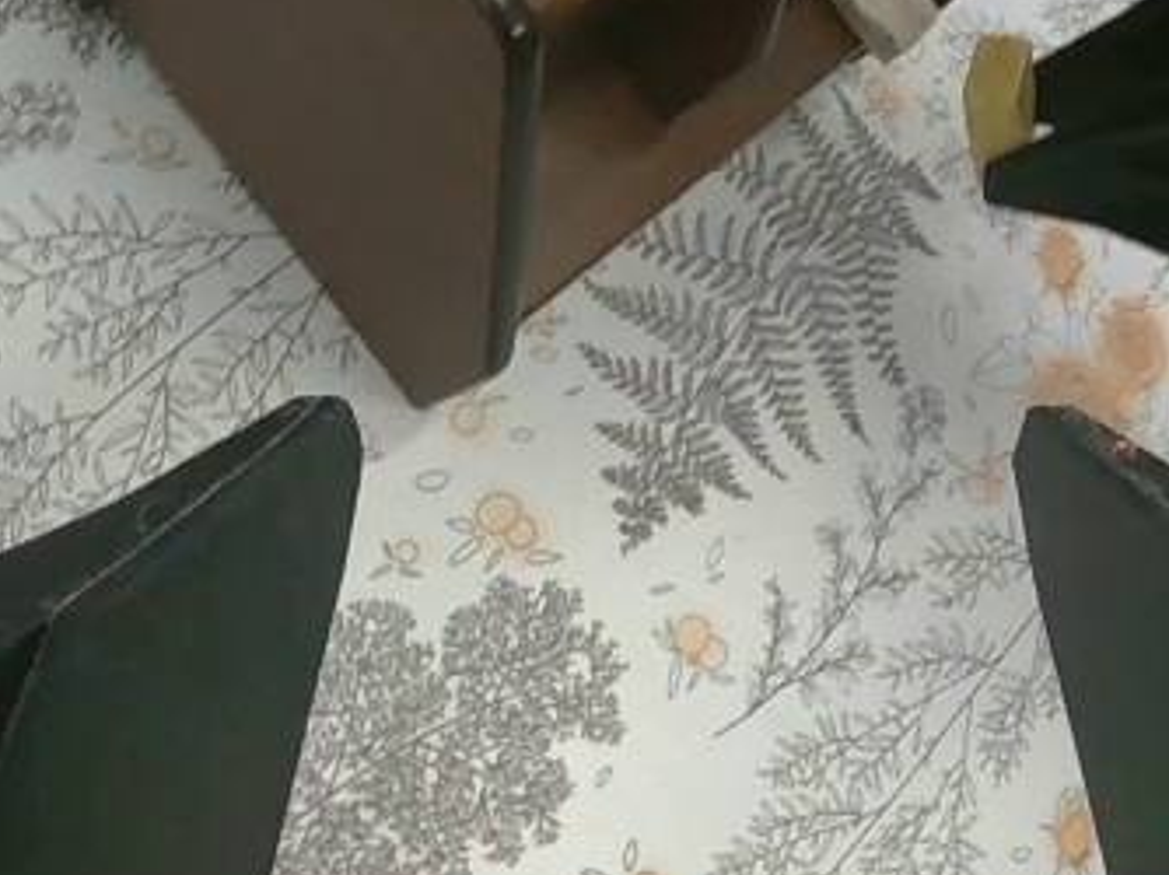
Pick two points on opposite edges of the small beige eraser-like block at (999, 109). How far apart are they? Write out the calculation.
Real span ≈ 2.8 cm
Endpoints: (999, 36), (999, 155)
Span in pixels = 155 − 36 = 119 px
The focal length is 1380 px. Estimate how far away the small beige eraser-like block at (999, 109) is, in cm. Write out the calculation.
Distance = focal length × real span / span in pixels = 1380 × 2.8 / 119 = 32.5 cm
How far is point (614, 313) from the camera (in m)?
0.363
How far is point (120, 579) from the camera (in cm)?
9.3
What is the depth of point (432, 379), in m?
0.311
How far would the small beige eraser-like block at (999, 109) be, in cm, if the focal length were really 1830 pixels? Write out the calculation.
Distance = focal length × real span / span in pixels = 1830 × 2.8 / 119 = 43.1 cm
